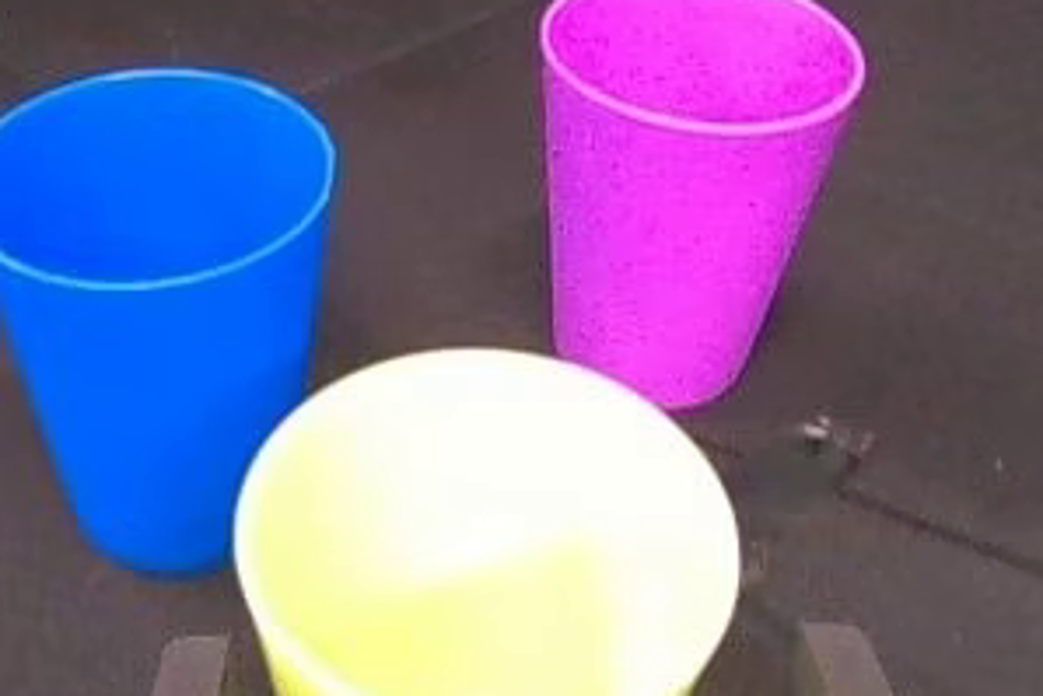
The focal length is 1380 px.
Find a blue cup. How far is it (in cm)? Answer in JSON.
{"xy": [145, 208], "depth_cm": 27.1}
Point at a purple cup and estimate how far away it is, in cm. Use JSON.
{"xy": [705, 85], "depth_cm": 31.2}
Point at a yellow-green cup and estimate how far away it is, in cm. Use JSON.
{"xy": [488, 550], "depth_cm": 21.0}
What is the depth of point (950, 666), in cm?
25.7
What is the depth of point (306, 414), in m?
0.188
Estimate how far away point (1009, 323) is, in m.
0.335
